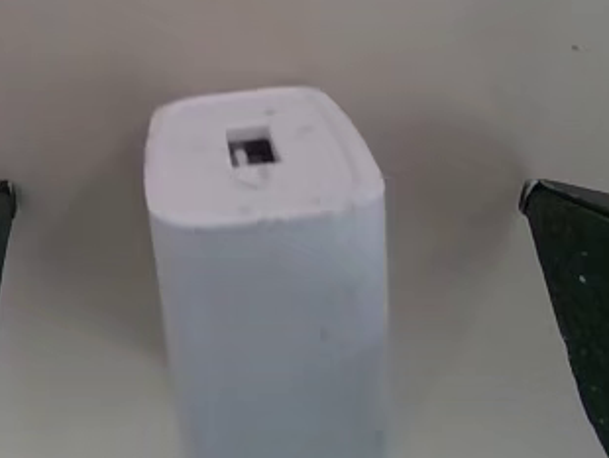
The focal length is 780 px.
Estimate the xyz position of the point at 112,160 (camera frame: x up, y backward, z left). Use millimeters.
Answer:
(9, -105, 26)

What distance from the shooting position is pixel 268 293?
0.08m

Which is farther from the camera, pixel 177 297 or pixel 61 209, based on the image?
pixel 61 209

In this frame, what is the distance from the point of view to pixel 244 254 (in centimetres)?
8.1

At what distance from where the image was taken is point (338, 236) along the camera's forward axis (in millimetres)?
82

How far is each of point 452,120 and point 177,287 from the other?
0.156 ft

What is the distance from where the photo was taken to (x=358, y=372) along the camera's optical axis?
8.9cm

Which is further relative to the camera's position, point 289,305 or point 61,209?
point 61,209

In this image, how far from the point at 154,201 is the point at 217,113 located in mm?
18

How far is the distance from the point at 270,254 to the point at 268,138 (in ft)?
0.05

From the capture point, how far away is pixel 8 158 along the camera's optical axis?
103 millimetres

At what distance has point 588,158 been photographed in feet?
0.37

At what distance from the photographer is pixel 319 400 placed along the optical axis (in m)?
0.09

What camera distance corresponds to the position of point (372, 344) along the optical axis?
89 mm

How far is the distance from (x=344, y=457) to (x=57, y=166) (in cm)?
5.3

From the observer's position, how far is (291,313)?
84 millimetres

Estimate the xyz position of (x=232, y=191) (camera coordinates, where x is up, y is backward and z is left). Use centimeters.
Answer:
(0.4, -8.3, 0.8)

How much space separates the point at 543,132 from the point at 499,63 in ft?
0.04

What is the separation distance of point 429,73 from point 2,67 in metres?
0.06

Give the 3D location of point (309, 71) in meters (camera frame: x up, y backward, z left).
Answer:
(0.021, -0.103, -0.001)

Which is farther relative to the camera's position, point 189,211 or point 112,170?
point 112,170
